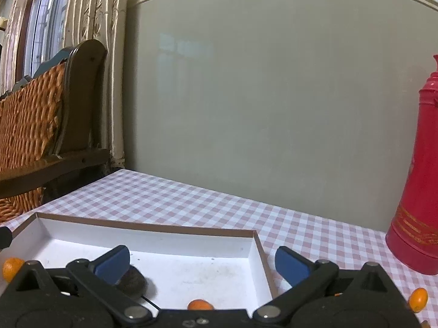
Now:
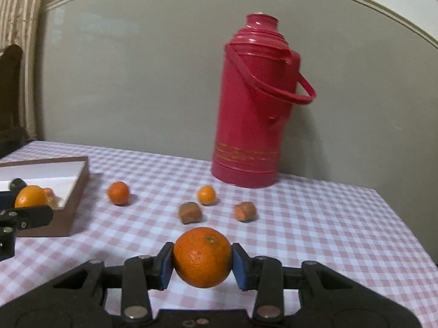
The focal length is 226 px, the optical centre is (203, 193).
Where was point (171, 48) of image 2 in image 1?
[340, 72]
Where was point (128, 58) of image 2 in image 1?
[278, 76]
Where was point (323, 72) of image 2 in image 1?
out of view
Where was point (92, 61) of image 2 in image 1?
[218, 72]
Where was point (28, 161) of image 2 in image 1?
[137, 225]
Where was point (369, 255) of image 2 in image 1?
out of view
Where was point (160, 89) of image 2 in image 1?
[324, 126]
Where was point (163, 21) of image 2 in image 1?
[323, 34]
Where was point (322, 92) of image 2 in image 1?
out of view
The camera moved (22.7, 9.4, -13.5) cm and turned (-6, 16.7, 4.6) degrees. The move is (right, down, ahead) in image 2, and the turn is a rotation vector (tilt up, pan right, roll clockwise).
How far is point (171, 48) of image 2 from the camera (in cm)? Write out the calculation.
Same point in image 1: (340, 72)
Lens distortion: too large to triangulate
Estimated depth ~ 50.1 cm
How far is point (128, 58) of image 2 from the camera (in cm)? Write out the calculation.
Same point in image 1: (278, 76)
Lens distortion: too large to triangulate
Estimated depth ~ 53.2 cm
